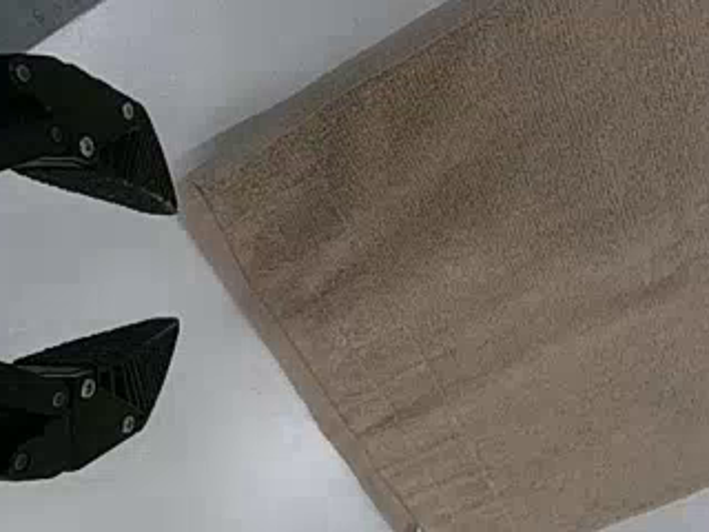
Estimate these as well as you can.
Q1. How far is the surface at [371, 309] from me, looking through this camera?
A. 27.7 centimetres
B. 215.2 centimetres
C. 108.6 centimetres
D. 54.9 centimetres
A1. A

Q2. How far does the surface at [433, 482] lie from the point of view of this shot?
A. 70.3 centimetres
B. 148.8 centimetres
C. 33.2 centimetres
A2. C

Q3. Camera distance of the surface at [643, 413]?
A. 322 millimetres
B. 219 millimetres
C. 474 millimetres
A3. A

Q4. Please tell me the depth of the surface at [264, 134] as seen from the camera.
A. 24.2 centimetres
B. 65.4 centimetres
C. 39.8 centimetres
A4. A

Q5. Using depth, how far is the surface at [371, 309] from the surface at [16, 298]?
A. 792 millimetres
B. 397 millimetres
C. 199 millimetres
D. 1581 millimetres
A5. C

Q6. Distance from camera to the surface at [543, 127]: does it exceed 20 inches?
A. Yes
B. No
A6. B

